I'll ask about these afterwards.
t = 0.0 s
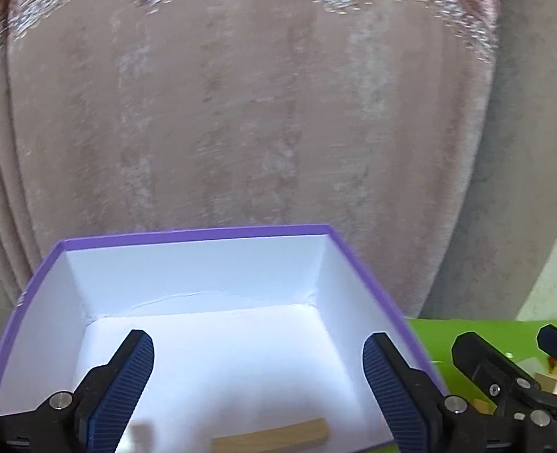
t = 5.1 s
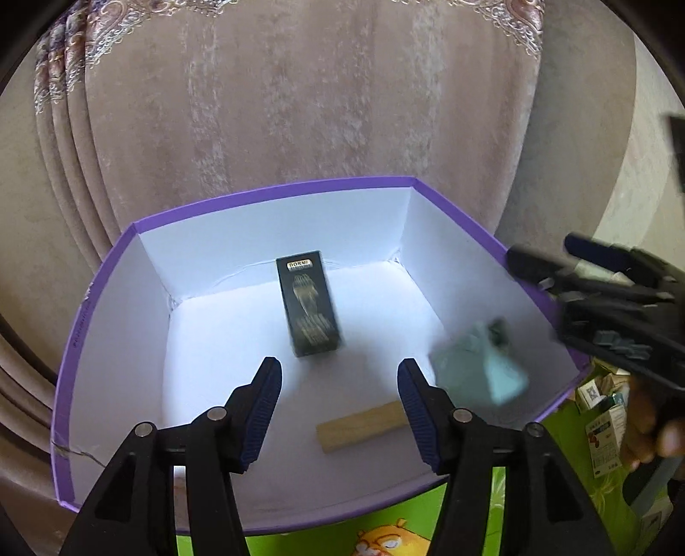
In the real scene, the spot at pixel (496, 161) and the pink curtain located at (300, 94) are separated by 359 mm, point to point.
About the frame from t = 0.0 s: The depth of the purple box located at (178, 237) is 319 mm.
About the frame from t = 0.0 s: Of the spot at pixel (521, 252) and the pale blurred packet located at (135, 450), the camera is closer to the pale blurred packet located at (135, 450).
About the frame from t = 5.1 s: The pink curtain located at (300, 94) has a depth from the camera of 316 mm.
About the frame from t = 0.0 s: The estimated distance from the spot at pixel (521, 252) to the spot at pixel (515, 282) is 48 mm.
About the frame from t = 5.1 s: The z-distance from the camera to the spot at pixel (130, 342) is 159 mm.
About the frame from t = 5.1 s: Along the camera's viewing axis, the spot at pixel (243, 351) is 228 mm out.
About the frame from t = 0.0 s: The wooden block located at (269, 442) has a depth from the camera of 228 mm.
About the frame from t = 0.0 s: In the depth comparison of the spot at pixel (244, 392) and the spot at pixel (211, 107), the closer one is the spot at pixel (244, 392).
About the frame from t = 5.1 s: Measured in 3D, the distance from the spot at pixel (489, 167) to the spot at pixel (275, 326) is 456 mm.
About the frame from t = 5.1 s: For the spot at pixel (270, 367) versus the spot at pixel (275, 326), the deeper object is the spot at pixel (275, 326).
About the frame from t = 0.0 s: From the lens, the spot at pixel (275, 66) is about 432 mm away.
